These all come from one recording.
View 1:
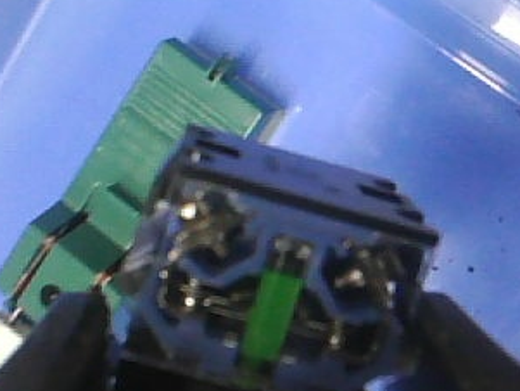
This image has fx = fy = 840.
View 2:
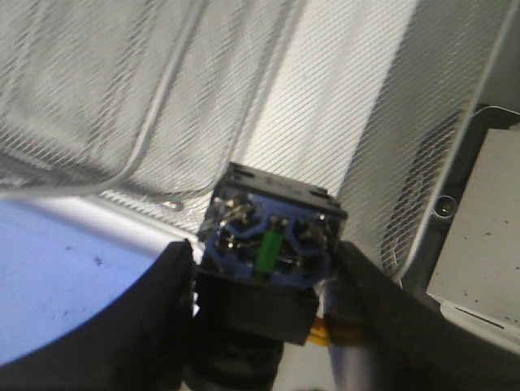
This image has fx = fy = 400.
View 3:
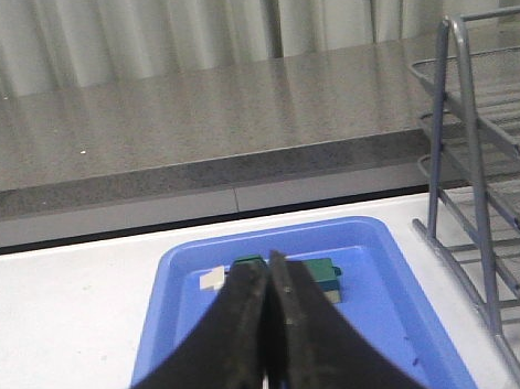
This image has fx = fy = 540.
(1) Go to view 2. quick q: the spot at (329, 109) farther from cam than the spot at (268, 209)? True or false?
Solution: true
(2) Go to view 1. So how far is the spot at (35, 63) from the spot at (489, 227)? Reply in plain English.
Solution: 178 mm
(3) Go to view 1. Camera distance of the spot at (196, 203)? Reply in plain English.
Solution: 108 mm or so.
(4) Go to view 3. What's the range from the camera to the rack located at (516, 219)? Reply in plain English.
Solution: That's 401 mm.
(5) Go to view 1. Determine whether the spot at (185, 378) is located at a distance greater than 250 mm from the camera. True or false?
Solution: false
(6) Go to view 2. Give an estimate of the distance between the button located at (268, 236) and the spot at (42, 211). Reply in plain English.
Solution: Somewhere around 302 mm.
